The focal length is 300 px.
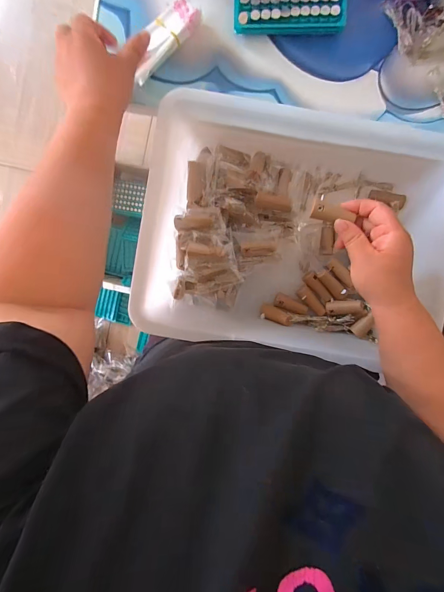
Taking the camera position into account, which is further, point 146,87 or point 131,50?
point 146,87

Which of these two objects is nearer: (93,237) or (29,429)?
(29,429)

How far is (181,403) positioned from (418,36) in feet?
1.579

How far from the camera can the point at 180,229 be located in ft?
1.305

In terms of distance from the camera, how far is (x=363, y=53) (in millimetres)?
343

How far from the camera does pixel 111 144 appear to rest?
1.011 ft

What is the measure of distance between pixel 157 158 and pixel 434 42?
355mm

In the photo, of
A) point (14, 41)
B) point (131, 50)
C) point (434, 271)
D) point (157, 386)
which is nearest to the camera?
point (157, 386)

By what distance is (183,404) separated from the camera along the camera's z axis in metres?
0.218

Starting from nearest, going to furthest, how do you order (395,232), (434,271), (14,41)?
(395,232)
(434,271)
(14,41)

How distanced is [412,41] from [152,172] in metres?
0.350

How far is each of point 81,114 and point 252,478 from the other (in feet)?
1.090

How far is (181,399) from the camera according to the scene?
0.724 feet

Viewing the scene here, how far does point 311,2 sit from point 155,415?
462mm

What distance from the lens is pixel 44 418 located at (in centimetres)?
19.6

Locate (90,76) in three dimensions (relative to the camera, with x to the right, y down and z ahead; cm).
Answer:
(-12.9, -21.7, 29.1)

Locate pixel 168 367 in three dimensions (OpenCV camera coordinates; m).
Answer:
(-0.042, 0.057, 0.247)

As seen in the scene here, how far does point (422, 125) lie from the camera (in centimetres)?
33.8

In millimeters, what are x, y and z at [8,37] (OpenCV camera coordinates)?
(-625, -762, 878)

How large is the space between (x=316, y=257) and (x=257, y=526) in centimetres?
34.8

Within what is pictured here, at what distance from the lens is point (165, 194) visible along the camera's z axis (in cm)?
36.2

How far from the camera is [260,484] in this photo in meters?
0.182

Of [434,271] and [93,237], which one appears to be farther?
[434,271]
